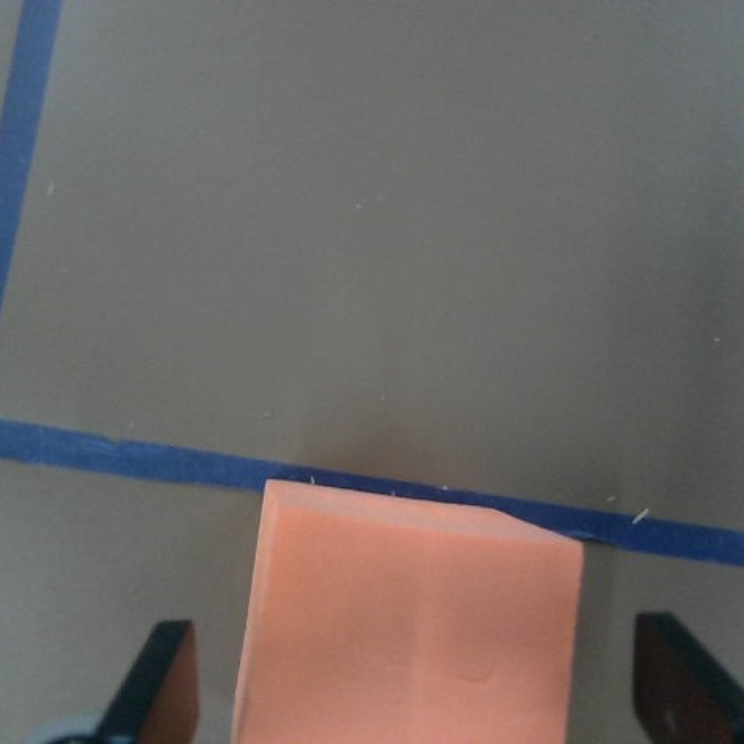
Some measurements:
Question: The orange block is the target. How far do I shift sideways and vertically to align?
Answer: left 2 millimeters and up 16 millimeters

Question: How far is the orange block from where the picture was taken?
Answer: about 131 millimeters

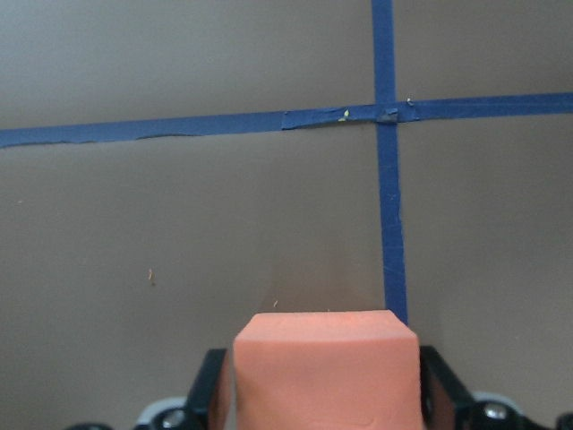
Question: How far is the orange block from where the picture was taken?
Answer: about 137 millimeters

